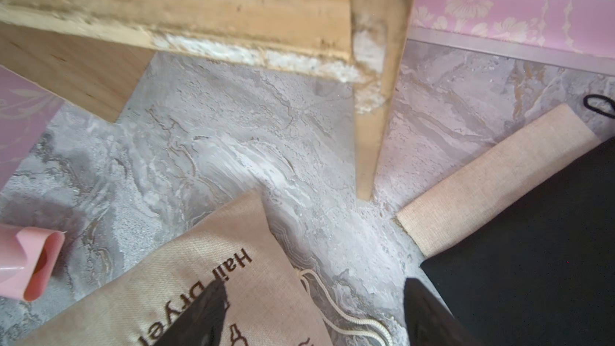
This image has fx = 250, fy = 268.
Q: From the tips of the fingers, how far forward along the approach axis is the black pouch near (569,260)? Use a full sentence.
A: Looking down the gripper's axis, the fingertips are behind the black pouch near (569,260) by 8.7 centimetres.
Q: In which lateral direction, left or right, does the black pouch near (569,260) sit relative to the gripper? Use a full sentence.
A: Compared with the jaws, the black pouch near (569,260) is off to the right.
